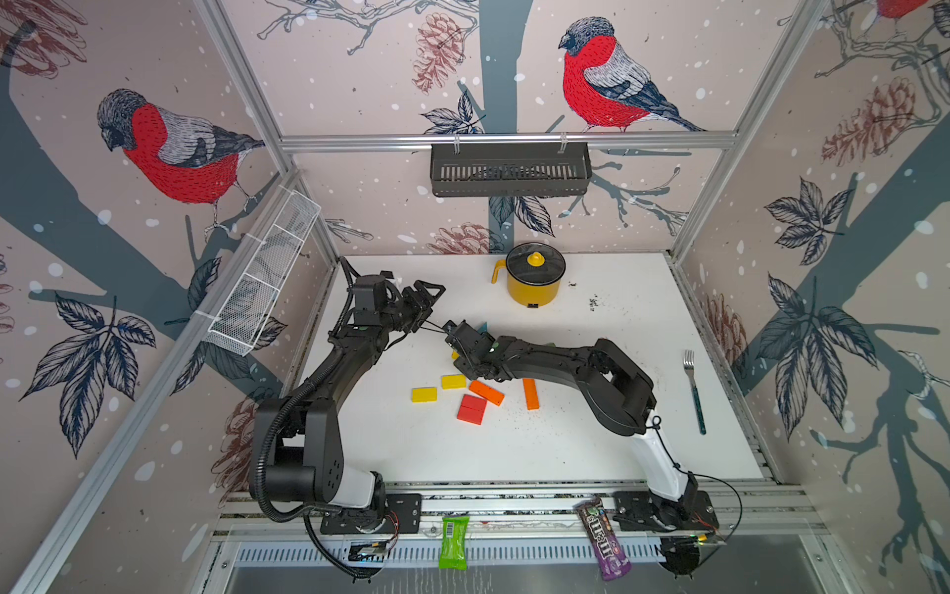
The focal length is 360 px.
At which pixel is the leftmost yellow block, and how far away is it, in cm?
(424, 394), 92.0 cm
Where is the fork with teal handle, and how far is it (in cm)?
(688, 355), 96.2 cm
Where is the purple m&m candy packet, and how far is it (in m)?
(614, 563), 0.682 m
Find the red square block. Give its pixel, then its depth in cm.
(472, 409), 90.7 cm
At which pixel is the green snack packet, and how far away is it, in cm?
(454, 529), 71.6 cm
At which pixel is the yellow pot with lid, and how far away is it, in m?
(534, 273), 1.044 m
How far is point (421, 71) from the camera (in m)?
0.846
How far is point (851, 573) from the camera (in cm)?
68.6
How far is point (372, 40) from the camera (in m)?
0.797
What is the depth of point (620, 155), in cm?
101.6
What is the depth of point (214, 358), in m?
0.755
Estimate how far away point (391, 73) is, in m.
0.865
